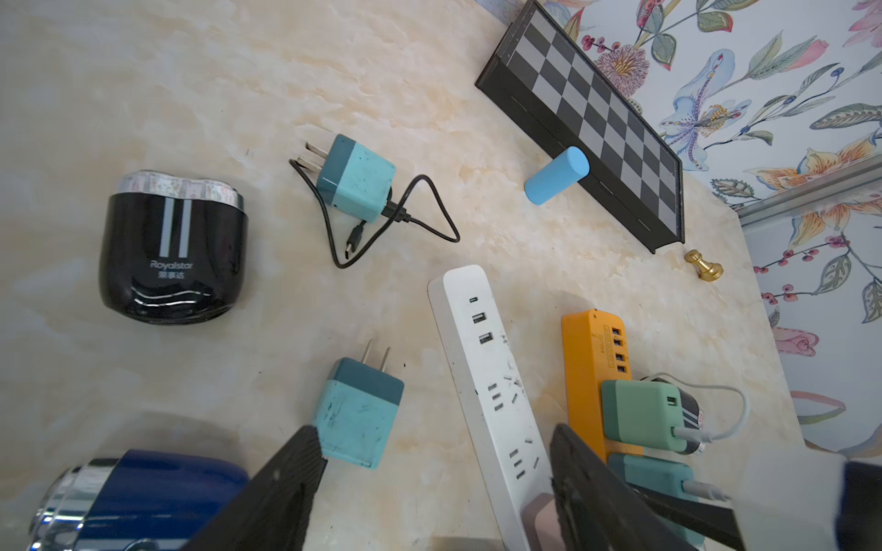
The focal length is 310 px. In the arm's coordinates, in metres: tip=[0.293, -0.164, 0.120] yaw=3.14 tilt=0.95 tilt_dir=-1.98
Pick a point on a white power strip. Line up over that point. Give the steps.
White power strip: pixel (483, 362)
Going straight down, the gripper lands at: (360, 426)
Offset right in the image ≈ 0.082 m
Offset up in the image ≈ 0.034 m
Image right, in the arm's axes = (cos(yaw), sin(yaw)) = (cos(3.14), sin(3.14)) = (-1.000, 0.002)
Image up, in the arm's axes = (-sin(yaw), cos(yaw)) = (-0.002, -1.000)
Move = offset right × image right + offset up × image up = 0.082 × (-1.000, 0.002) + 0.034 × (-0.002, -1.000) = (-0.082, -0.034) m
New position = tip + move = (0.293, -0.164) + (-0.082, -0.034) = (0.211, -0.198) m
Distance to move = √((-0.082)² + (-0.034)²) = 0.089 m
Lined up before moving (within 0.02 m)? 0.089 ≥ 0.02, so no
